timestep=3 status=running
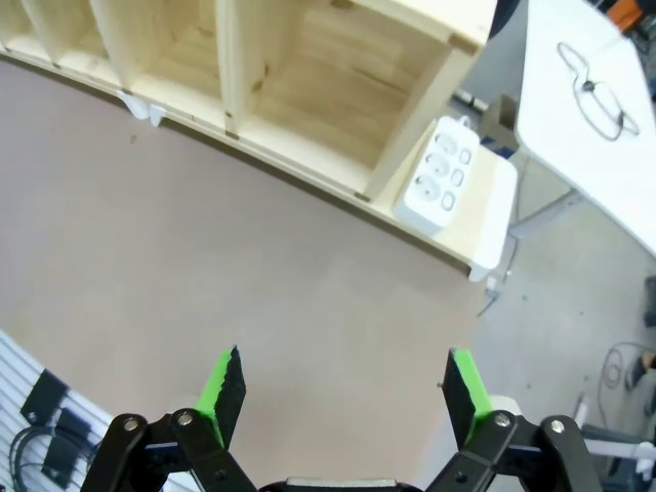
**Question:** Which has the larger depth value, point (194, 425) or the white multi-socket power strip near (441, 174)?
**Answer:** The white multi-socket power strip near (441, 174)

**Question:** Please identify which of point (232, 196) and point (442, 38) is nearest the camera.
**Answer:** Point (442, 38)

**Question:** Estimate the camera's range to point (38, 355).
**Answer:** About 38.9 cm

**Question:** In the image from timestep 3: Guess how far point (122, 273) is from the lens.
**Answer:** About 44.7 cm

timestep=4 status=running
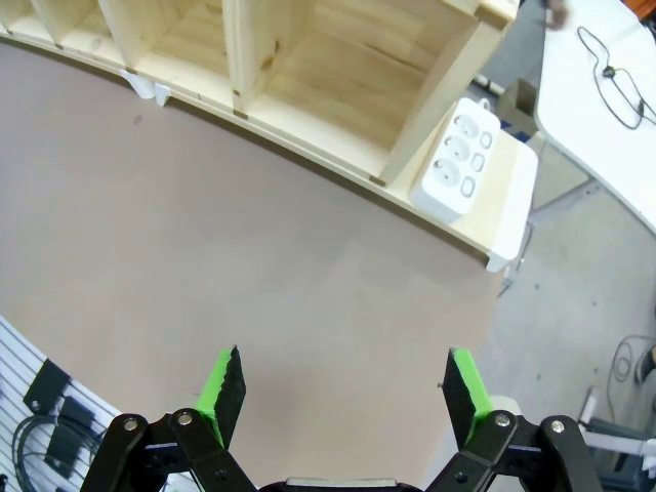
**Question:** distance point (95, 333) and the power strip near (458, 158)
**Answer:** About 51.4 cm

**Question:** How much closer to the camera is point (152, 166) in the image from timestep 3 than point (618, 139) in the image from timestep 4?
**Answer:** 16.3 cm

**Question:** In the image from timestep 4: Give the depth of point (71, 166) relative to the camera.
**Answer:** About 44.6 cm

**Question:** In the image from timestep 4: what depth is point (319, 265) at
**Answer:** About 47.2 cm

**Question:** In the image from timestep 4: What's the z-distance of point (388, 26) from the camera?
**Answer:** About 41.6 cm

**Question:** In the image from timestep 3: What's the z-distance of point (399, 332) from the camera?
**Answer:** About 49.5 cm

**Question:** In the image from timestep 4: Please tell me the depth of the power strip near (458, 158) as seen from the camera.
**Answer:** About 43.6 cm

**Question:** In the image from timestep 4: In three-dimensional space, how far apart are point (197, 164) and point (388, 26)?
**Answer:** About 31.8 cm

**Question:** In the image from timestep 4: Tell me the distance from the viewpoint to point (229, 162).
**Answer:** About 48.5 cm

